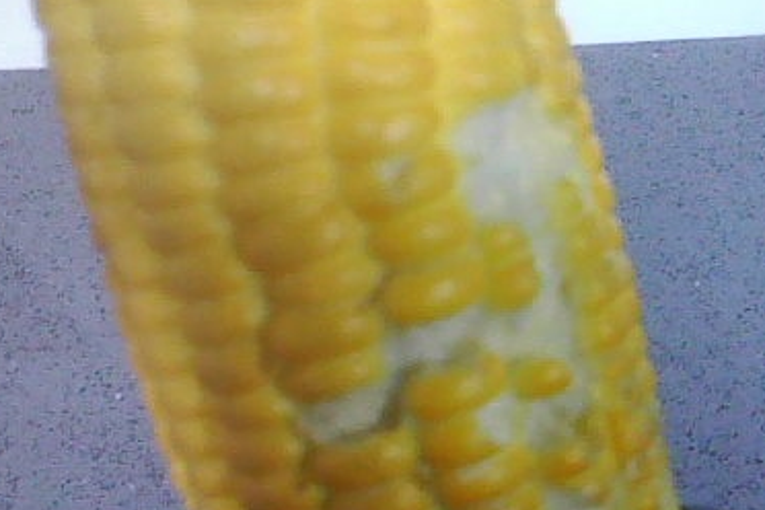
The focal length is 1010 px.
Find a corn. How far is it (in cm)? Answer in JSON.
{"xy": [350, 196], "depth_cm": 7.5}
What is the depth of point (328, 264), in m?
0.076
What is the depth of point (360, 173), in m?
0.074
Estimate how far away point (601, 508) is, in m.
0.088
